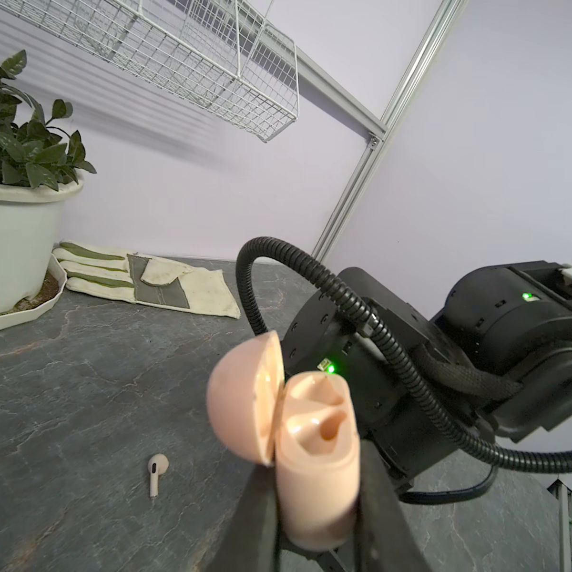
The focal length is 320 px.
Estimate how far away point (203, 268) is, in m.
0.623
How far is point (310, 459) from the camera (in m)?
0.070
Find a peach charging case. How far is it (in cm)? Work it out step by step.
Location: (290, 422)
Endpoints: (261, 464), (351, 401)
Size in pixels = √((351 − 261)² + (464 − 401)²) = 110 px
Actual size ≈ 2.5 cm
Depth = focal length × actual size ÷ size in pixels = 320 × 2.5 ÷ 110 = 7.3 cm
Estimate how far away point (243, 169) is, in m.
0.646
